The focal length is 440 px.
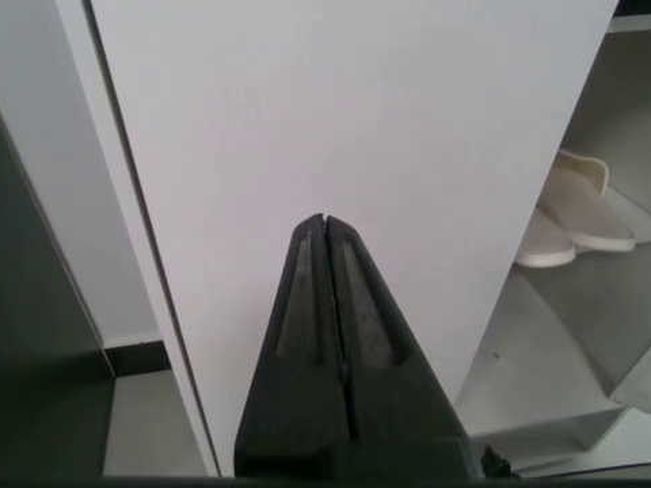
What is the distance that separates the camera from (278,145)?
0.229m

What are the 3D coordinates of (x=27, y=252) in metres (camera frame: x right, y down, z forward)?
(-0.333, 0.010, 0.465)

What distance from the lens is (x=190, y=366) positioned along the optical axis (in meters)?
0.328

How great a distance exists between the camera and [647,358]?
497 mm

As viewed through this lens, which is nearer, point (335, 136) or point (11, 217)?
point (335, 136)

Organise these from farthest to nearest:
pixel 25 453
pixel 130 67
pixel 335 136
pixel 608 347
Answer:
1. pixel 608 347
2. pixel 25 453
3. pixel 335 136
4. pixel 130 67

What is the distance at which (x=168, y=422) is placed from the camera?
0.651m

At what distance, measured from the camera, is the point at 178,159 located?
0.219 meters

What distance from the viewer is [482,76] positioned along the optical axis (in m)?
0.234

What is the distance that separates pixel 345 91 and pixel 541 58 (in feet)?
0.344

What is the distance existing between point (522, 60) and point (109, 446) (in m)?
0.691

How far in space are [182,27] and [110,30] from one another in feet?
0.097

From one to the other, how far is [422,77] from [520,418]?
1.511 ft

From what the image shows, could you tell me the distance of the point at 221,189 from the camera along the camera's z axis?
23.6 centimetres

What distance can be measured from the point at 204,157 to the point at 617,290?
1.680 ft

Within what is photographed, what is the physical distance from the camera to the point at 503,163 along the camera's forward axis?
0.273 meters

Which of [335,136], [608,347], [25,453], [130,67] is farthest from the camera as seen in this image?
[608,347]

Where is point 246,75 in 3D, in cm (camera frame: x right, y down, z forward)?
(-3.7, -7.8, 20.2)

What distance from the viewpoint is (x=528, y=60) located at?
0.769 feet

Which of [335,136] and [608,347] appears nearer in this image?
[335,136]

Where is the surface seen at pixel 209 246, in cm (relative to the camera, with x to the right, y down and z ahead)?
(-6.9, 0.1, 25.8)

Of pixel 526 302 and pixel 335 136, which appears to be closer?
pixel 335 136

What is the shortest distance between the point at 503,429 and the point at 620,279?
217 mm
